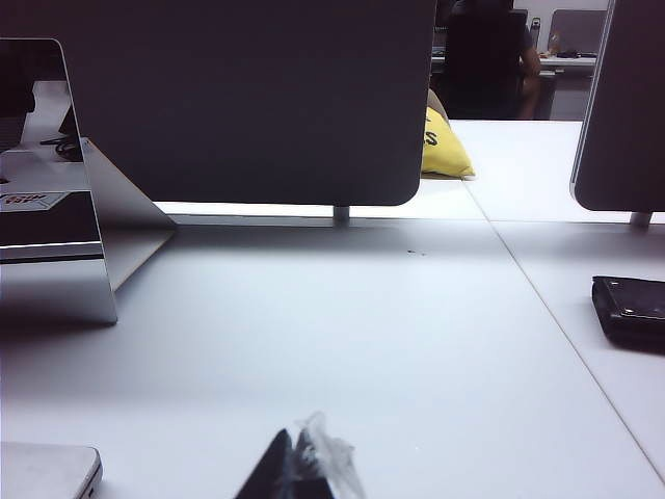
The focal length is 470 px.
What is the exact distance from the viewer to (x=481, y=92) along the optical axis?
3.16 m

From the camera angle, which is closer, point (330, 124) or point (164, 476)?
point (164, 476)

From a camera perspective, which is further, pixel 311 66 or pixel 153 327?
pixel 311 66

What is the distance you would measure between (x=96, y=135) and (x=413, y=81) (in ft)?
1.32

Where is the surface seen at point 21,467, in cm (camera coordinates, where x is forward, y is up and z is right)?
(25.9, -12.1, -17.5)

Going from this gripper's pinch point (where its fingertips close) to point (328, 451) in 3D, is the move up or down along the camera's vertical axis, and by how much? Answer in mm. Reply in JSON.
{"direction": "down", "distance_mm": 90}

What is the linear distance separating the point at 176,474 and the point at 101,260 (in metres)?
0.20

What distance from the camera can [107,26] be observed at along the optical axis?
1.797 feet

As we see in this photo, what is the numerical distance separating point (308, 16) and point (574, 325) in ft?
1.39

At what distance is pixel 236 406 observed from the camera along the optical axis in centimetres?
33.1

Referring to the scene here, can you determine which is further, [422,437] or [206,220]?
[206,220]

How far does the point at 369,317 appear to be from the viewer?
434 mm

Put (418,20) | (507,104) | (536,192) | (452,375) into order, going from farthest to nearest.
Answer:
(507,104) → (536,192) → (418,20) → (452,375)

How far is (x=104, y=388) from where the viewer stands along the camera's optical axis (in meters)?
0.35

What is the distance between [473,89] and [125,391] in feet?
10.55

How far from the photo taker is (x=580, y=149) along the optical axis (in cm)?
59.5

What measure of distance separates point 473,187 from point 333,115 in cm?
31.1

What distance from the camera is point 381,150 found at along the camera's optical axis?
59.8 cm

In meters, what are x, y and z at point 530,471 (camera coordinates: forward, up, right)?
(0.283, -0.133, 0.114)

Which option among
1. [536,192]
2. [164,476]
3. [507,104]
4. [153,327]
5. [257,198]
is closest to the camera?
[164,476]

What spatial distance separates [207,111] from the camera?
585 mm

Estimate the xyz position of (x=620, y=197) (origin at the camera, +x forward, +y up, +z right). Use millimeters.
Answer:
(609, 65, 362)

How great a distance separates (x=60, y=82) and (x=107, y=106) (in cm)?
27.1

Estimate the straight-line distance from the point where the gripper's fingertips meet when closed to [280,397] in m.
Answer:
0.26

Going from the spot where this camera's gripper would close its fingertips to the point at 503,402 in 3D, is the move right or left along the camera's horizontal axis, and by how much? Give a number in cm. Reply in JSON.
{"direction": "right", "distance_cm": 12.5}

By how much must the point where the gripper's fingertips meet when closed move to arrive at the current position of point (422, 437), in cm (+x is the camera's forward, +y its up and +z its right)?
(21.0, -8.5, 6.3)

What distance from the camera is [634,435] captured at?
0.31 metres
